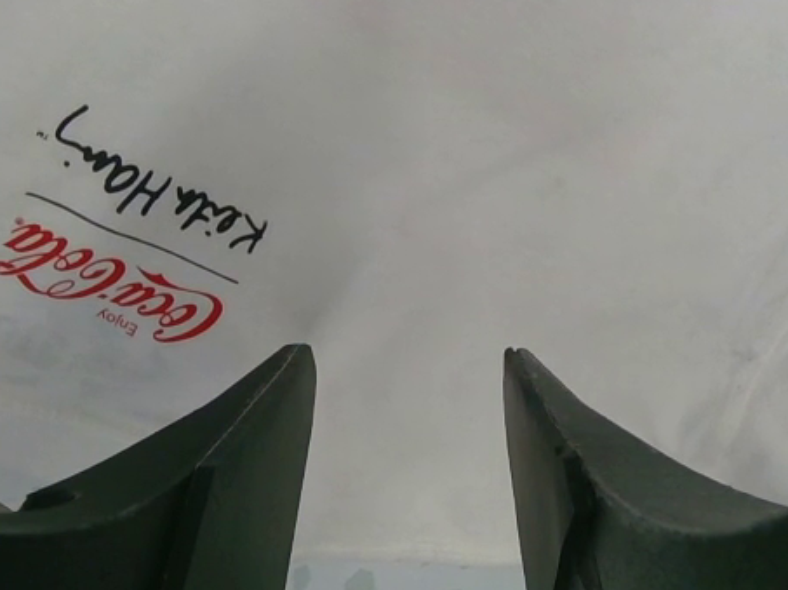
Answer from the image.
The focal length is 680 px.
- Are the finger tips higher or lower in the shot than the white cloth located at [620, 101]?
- Lower
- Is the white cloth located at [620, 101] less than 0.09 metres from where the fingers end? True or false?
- False
